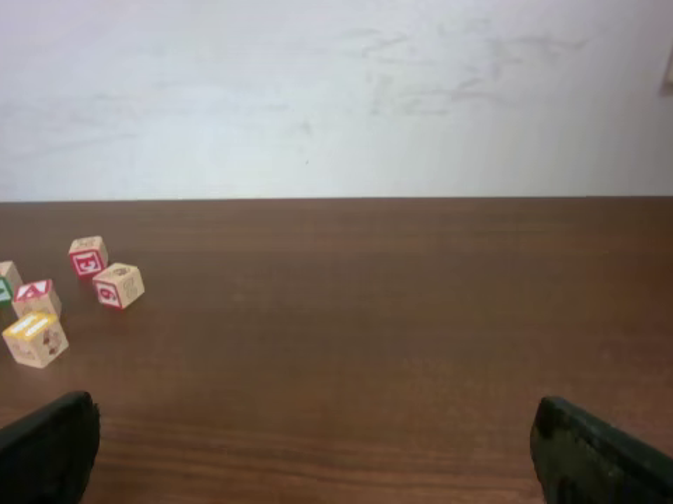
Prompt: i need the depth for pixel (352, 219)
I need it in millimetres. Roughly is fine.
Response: Approx. 574 mm

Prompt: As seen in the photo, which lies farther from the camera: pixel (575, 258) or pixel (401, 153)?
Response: Pixel (401, 153)

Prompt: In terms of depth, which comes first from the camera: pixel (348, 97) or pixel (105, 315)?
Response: Pixel (105, 315)

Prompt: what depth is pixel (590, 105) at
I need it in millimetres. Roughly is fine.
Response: Approx. 551 mm

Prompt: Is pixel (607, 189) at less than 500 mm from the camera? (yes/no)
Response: No

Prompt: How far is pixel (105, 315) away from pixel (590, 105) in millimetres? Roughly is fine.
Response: Approx. 582 mm

